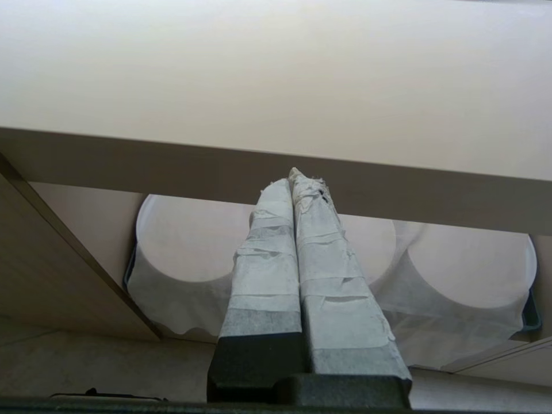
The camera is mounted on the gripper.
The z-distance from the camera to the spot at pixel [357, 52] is 14 inches.
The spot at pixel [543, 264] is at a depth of 28 inches.
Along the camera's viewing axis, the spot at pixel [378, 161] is 11 inches out.
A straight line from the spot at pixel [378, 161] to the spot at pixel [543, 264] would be 24 inches long.
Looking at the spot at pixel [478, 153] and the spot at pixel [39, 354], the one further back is the spot at pixel [39, 354].
